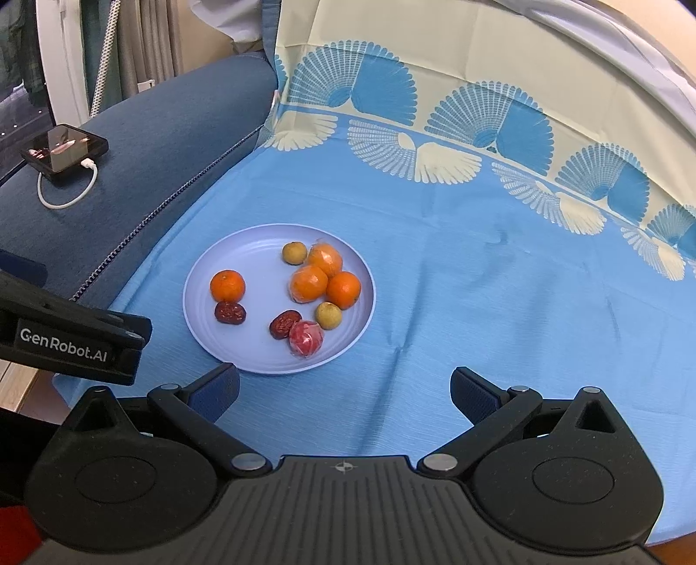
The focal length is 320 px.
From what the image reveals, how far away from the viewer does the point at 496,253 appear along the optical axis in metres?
0.418

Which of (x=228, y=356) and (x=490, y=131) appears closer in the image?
(x=228, y=356)

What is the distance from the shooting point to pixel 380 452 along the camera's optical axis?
0.801ft

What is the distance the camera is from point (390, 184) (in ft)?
1.664

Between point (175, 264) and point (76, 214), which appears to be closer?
point (76, 214)

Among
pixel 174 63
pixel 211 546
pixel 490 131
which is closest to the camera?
pixel 211 546

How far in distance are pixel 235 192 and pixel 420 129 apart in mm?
384

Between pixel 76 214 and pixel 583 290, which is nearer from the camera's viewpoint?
pixel 76 214

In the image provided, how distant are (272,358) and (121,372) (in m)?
0.201

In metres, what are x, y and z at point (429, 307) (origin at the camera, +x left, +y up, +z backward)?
(-0.092, -0.017, -0.351)

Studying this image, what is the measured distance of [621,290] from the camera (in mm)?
395

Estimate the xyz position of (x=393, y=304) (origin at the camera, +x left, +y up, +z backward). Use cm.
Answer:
(-5.2, -1.4, -35.1)

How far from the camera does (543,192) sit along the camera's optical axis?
54.3cm

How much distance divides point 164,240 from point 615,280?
0.682 metres

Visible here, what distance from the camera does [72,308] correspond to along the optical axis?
9.0cm

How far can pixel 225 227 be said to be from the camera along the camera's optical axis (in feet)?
1.335

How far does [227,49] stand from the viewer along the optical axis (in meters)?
0.728

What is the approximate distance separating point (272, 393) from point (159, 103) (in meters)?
0.431

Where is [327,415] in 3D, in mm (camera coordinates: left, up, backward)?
(16, -106, -265)

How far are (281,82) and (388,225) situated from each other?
40.7 centimetres

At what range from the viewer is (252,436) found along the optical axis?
246 mm

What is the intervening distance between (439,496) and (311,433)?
22.6cm

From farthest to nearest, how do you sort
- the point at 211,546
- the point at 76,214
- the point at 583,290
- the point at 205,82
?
the point at 205,82
the point at 583,290
the point at 76,214
the point at 211,546
